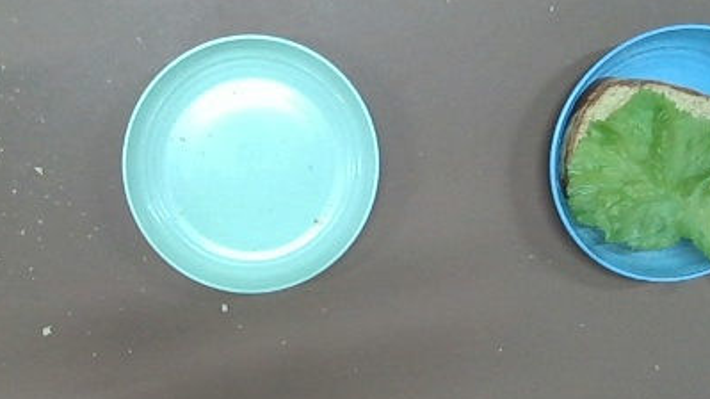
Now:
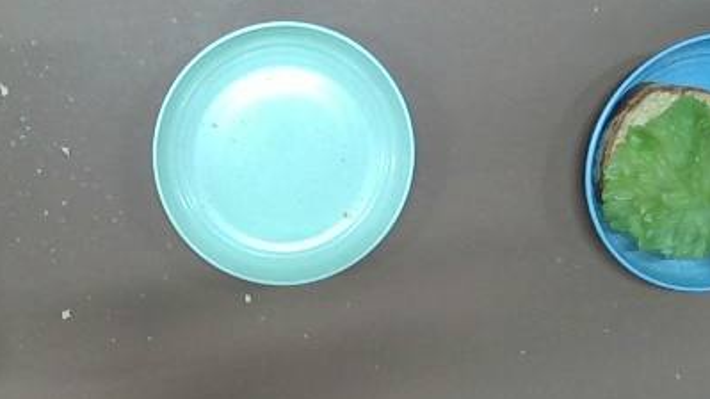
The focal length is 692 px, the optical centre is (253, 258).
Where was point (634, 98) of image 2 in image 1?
[593, 94]
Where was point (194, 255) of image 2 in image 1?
[170, 267]
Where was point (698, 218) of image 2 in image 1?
[663, 208]
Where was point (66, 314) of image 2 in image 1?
[47, 331]
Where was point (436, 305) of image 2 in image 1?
[411, 306]
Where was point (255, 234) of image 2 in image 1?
[228, 244]
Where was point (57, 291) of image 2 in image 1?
[38, 308]
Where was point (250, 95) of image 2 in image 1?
[215, 108]
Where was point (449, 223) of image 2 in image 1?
[419, 225]
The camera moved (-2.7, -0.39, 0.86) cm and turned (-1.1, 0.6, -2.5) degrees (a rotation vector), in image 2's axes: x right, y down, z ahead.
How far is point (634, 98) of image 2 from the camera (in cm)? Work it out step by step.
In image 1: (593, 94)
Lens distortion: small
Without the rotation = (593, 94) rotated by (1.1, -0.6, 2.5) degrees = (593, 96)
Parallax in x = 593 - 634 = -41 px
Pixels from centre = 593 - 253 = 340 px
Depth = (focal length * move right - pixels from centre * move ahead) / parallax = (692 * (-2.7) - 340 * 0.86) / (-41) = (-1868.4 - 292.4) / (-41) = -2160.8 / (-41) = 52.7 cm
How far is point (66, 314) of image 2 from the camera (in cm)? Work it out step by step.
In image 1: (47, 331)
Lens distortion: small
Without the rotation = (47, 331) rotated by (1.1, -0.6, 2.5) degrees = (37, 309)
Parallax in x = 37 - 66 = -29 px
Pixels from centre = 37 - 253 = -216 px
Depth = (focal length * move right - pixels from centre * move ahead) / parallax = (692 * (-2.7) - (-216) * 0.86) / (-29) = (-1868.4 - (-185.76)) / (-29) = -1682.64 / (-29) = 58.0 cm
